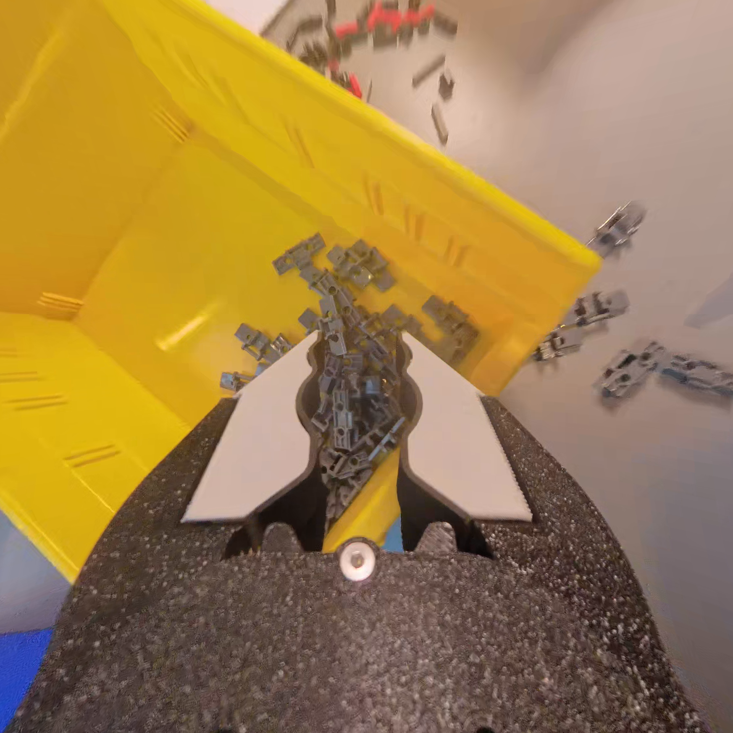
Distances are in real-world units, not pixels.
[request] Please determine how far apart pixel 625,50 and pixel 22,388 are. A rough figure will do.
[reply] ~40 centimetres
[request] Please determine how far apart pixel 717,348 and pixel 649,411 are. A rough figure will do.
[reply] ~5 centimetres
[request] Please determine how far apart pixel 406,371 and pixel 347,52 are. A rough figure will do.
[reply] ~24 centimetres
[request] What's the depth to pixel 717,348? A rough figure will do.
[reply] ~17 centimetres
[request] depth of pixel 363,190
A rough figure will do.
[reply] ~15 centimetres
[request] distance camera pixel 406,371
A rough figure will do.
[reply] ~11 centimetres
